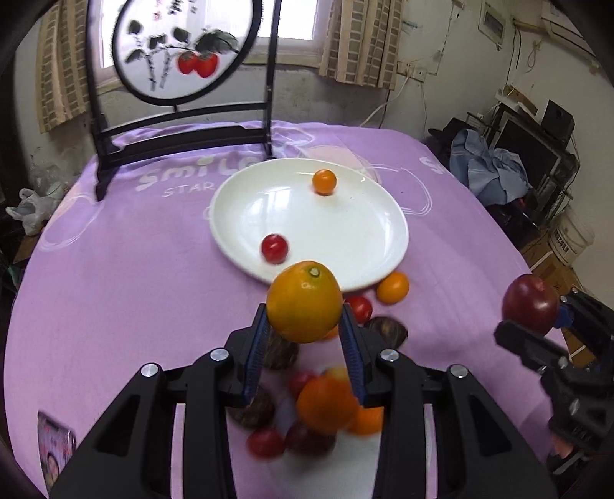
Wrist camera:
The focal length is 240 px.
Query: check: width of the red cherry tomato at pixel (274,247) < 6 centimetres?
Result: Yes.
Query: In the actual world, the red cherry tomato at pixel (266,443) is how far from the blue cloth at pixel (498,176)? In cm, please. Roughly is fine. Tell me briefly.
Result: It comes to 120 centimetres.
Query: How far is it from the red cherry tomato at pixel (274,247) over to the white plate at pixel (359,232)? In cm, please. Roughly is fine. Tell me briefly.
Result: Roughly 13 centimetres.
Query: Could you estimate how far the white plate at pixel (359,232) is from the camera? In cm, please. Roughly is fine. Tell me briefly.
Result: Roughly 32 centimetres from the viewpoint.
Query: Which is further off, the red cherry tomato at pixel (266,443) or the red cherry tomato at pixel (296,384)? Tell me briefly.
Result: That's the red cherry tomato at pixel (296,384).
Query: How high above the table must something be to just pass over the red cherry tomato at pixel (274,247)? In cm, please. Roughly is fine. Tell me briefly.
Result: Its top is 3 centimetres up.
